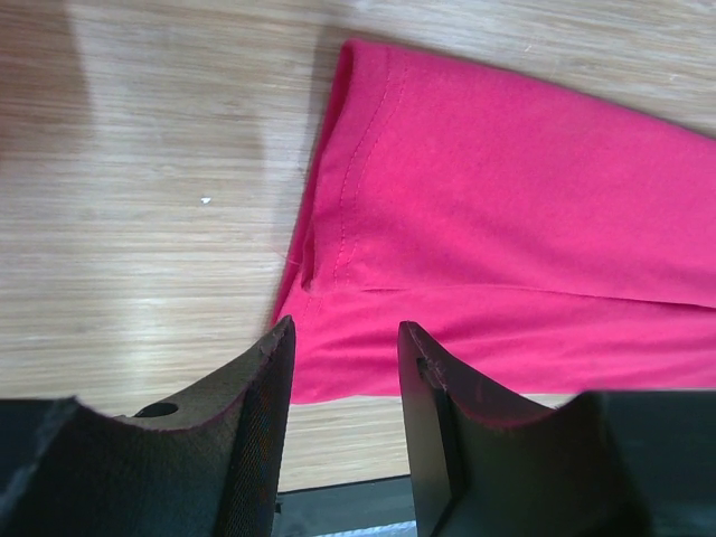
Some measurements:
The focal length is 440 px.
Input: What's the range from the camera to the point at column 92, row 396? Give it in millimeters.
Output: It's 251 millimeters away.
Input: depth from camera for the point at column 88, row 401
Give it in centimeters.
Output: The point at column 88, row 401 sits about 25.3 centimeters away.
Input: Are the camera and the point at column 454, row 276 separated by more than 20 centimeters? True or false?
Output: True.
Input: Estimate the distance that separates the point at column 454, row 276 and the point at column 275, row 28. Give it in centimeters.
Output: roughly 14.7 centimeters
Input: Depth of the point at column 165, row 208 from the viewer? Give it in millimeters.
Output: I'd say 183 millimeters.
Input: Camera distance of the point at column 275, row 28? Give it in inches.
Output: About 5.8 inches from the camera.
